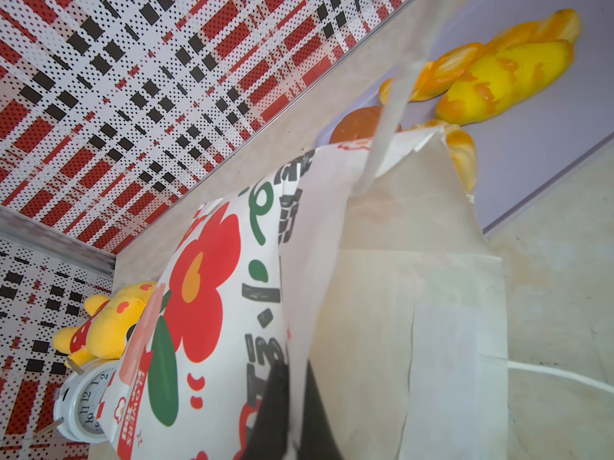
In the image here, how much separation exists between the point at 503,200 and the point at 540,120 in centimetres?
9.3

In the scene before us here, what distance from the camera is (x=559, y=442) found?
0.174 m

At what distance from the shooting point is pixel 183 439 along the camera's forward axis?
0.112 metres

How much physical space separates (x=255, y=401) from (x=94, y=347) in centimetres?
33.6

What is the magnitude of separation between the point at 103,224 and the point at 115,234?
0.034 metres

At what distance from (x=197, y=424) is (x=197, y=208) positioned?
44.7cm

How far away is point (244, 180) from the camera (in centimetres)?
47.1

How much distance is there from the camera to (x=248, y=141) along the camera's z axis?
0.535 m

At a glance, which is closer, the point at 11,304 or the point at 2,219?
the point at 11,304

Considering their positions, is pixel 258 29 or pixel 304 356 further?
pixel 258 29

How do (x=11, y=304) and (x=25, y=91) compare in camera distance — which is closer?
(x=25, y=91)

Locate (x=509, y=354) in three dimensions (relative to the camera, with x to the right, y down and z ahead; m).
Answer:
(0.149, 0.087, 0.203)

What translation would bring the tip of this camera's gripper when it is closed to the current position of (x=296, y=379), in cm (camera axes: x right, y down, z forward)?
(0.4, -1.0, -2.0)

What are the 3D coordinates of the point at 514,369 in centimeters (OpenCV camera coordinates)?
(14.9, 9.5, 19.8)

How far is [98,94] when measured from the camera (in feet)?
1.366

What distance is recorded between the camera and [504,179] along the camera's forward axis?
0.860 feet

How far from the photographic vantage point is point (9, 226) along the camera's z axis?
44.6 centimetres

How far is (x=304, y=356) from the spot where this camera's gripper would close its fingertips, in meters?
0.024

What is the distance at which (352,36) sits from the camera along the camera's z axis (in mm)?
549

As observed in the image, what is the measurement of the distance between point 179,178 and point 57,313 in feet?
1.096

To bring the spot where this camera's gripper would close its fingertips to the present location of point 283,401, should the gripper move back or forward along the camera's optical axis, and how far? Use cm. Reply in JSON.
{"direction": "back", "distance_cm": 2.2}

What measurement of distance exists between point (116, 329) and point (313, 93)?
0.480 metres

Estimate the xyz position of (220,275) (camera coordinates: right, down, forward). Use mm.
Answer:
(-46, 22, 132)

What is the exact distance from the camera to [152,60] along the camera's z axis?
423 millimetres

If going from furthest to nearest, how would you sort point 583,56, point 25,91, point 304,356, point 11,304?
point 11,304 > point 25,91 > point 583,56 > point 304,356

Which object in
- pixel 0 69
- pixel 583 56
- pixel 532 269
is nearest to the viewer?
pixel 532 269

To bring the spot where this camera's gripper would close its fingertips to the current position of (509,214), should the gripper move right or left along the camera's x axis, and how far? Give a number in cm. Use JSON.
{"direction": "right", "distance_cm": 18.8}
